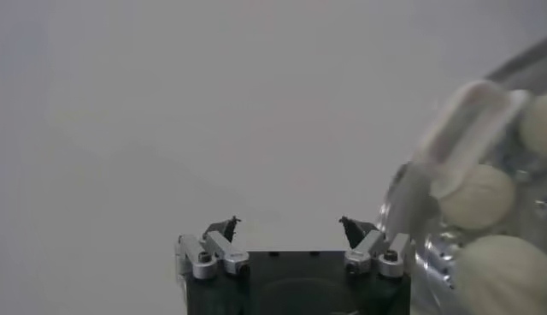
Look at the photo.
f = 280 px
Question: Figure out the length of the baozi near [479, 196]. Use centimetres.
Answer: 7.6 cm.

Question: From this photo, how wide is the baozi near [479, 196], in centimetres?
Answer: 5.0 cm.

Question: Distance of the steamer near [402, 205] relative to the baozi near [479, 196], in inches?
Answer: 3.1 in.

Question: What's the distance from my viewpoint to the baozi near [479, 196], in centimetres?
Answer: 29.6 cm.

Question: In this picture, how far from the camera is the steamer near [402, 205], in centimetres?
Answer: 33.9 cm.

